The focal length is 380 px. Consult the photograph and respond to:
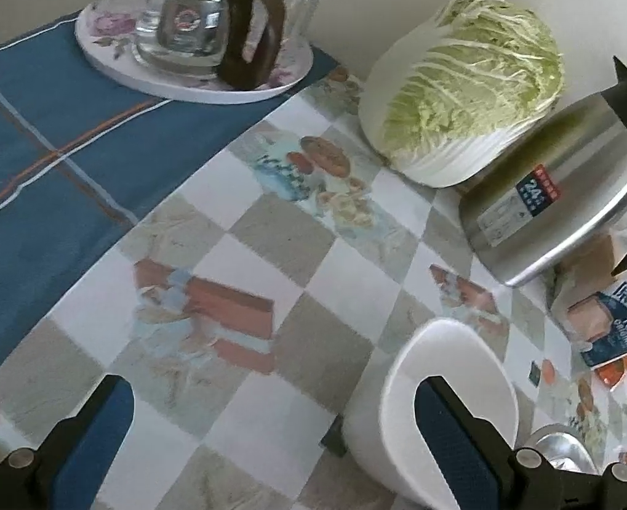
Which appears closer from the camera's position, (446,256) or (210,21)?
(210,21)

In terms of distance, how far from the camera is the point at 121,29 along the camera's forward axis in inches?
12.61

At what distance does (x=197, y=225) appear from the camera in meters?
0.251

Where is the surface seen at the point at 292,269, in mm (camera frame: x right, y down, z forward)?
(-15, 10, 268)

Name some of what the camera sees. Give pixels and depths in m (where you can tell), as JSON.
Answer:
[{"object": "glass pot", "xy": [200, 39]}, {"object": "square bowl", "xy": [446, 365], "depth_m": 0.238}]

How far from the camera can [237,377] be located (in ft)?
0.699

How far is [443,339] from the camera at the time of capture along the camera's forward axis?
0.744 ft

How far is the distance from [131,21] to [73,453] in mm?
420

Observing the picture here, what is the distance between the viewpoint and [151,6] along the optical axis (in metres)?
0.269

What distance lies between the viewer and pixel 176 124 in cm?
29.0

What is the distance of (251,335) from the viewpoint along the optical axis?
0.230 metres

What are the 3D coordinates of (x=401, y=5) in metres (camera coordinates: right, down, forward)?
(0.116, -0.304, 0.381)

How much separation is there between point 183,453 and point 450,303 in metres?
0.251

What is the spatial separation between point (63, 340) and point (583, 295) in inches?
19.75

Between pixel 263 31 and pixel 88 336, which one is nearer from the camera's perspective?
pixel 88 336

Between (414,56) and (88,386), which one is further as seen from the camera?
(414,56)

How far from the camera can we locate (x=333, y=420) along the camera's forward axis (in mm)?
225

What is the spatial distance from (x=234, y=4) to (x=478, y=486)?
1.149 feet
